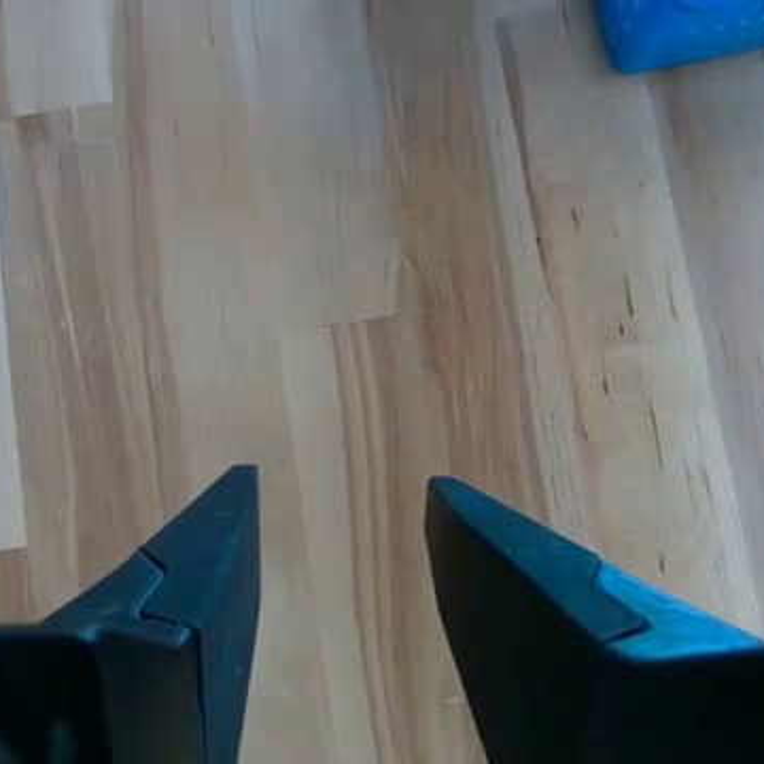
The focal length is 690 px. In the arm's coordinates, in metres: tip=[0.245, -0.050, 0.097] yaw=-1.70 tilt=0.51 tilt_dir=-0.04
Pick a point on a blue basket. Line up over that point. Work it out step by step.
Blue basket: pixel (661, 32)
Where the gripper would land: (346, 492)
Gap right in the image: about 0.088 m
Gap up in the image: about 0.128 m
Image right, in the arm's axes = (cos(yaw), sin(yaw)) = (cos(-1.70), sin(-1.70)) = (-0.129, -0.992)
Image up, in the arm's axes = (-sin(yaw), cos(yaw)) = (0.992, -0.129)
Move = gap right * image right + gap up * image up = 0.088 * (-0.129, -0.992) + 0.128 * (0.992, -0.129) = (0.116, -0.104) m
Goal = tip + move = (0.245, -0.050) + (0.116, -0.104) = (0.361, -0.154) m
Length of the move = sqrt(0.116^2 + (-0.104)^2) = 0.156 m
Lined up before moving (within 0.02 m)? 0.156 >= 0.02, so no
